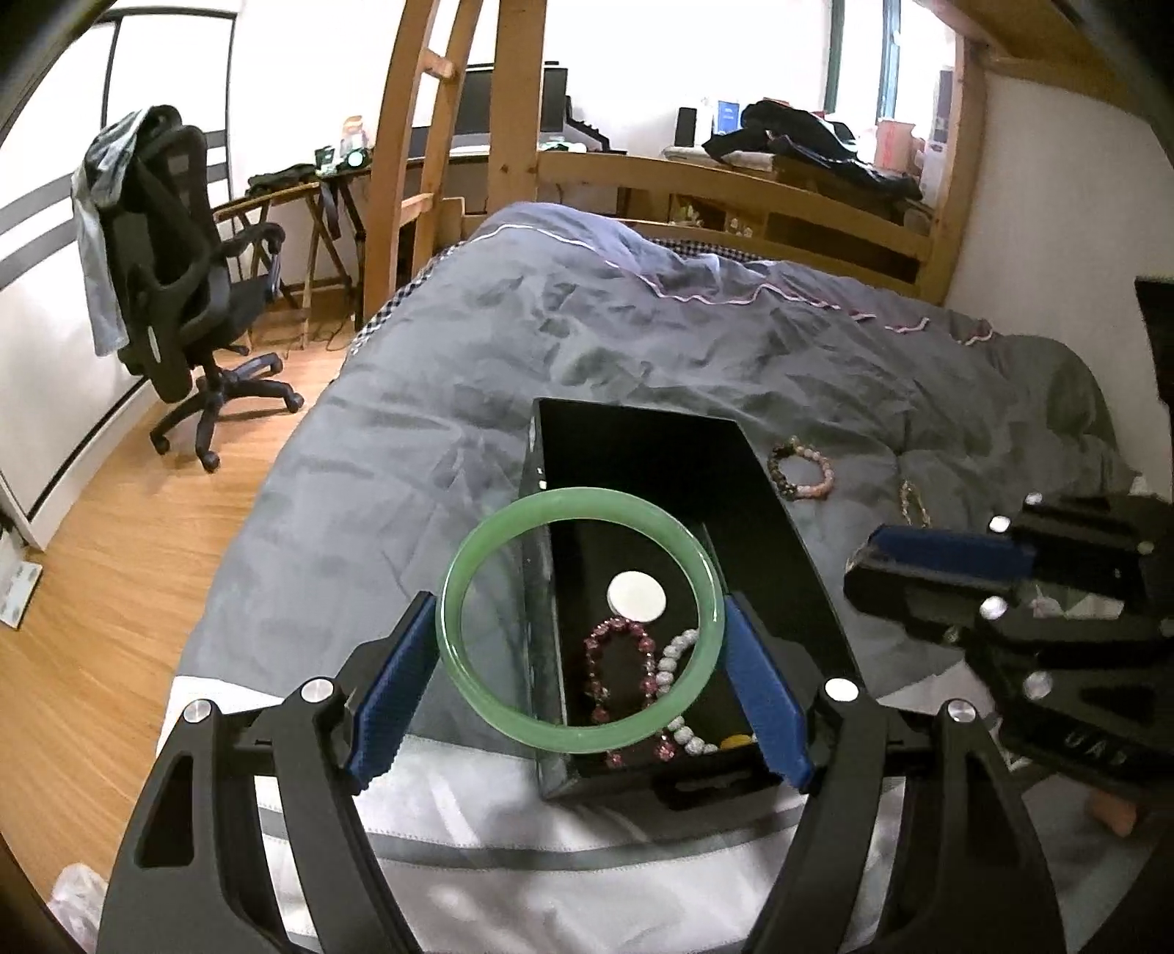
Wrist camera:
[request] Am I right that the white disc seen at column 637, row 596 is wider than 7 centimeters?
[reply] No
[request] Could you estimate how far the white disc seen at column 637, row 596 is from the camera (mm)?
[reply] About 223 millimeters
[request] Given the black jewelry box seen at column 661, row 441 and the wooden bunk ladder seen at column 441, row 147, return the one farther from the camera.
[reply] The wooden bunk ladder
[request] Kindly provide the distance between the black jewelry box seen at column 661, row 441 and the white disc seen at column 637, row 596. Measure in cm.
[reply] About 8.5 centimeters
